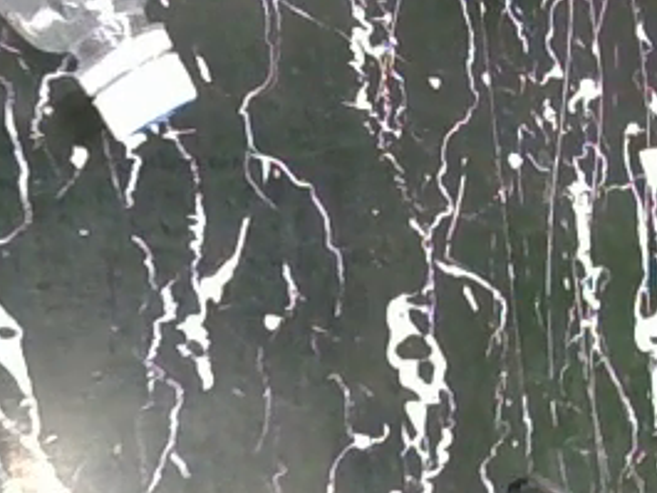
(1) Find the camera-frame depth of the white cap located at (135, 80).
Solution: 29.8 centimetres.
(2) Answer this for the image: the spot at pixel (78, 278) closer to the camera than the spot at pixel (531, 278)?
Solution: Yep.
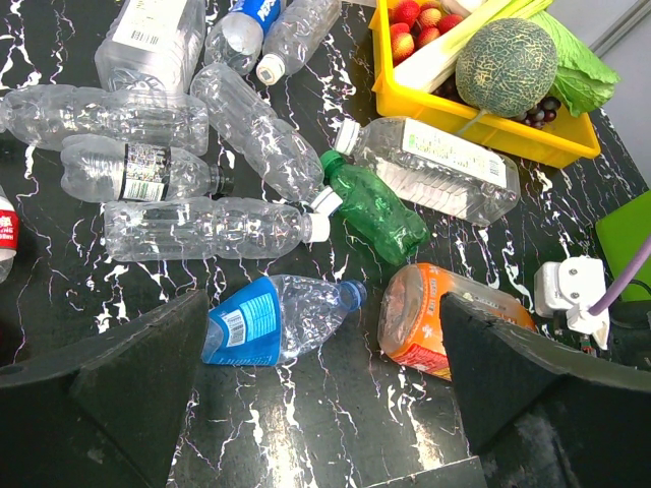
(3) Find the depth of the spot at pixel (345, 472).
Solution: 36.4 centimetres.
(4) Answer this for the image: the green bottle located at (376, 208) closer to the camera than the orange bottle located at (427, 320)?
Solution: Nope.
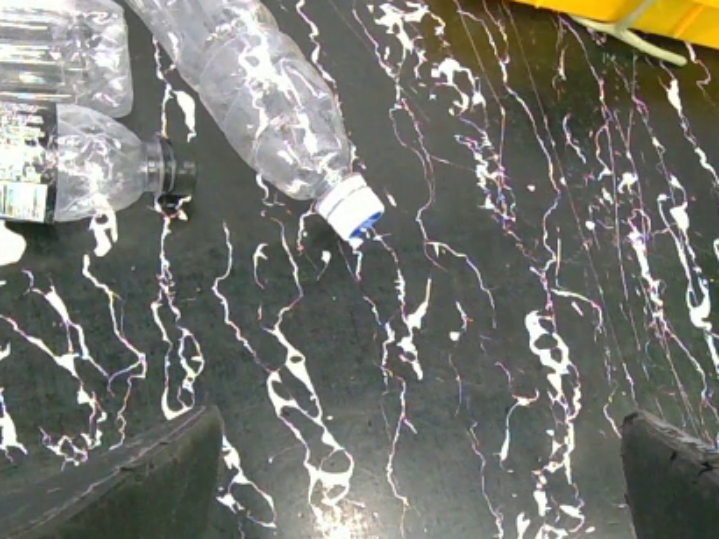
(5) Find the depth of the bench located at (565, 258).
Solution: 45.2 centimetres.
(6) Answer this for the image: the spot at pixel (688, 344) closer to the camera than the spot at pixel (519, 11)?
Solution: Yep.
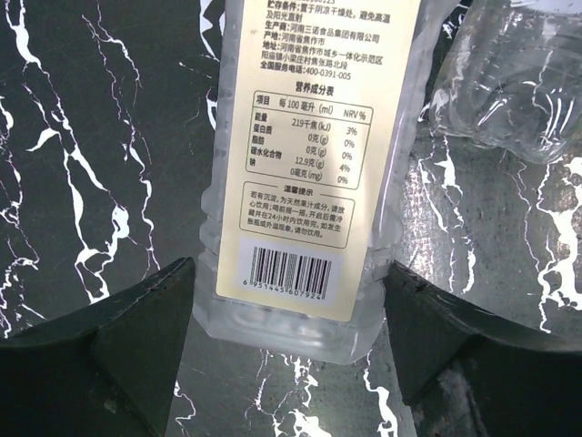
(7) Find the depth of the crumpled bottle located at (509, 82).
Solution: 16.4 centimetres.
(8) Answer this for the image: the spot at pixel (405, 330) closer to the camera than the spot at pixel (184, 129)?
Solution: Yep.
